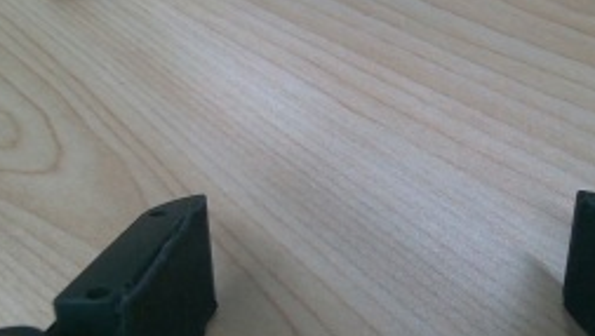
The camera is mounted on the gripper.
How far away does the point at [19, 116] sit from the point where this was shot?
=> ~0.136 meters
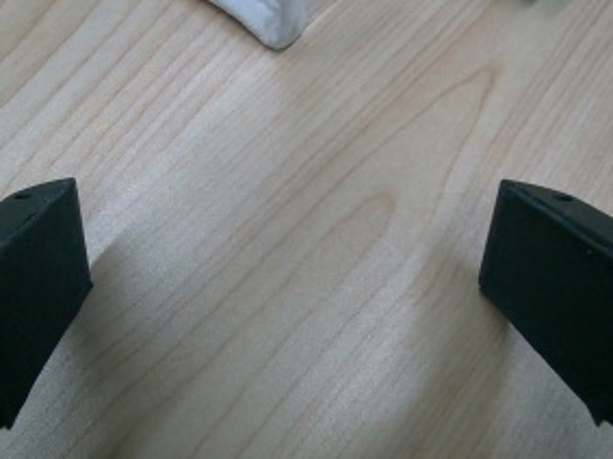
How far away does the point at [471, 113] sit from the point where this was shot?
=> ~0.122 meters
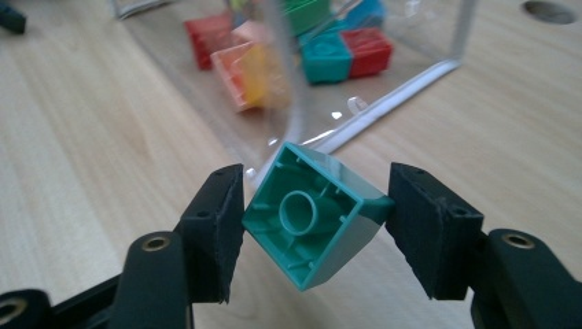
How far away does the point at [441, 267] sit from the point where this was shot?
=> ~0.071 meters
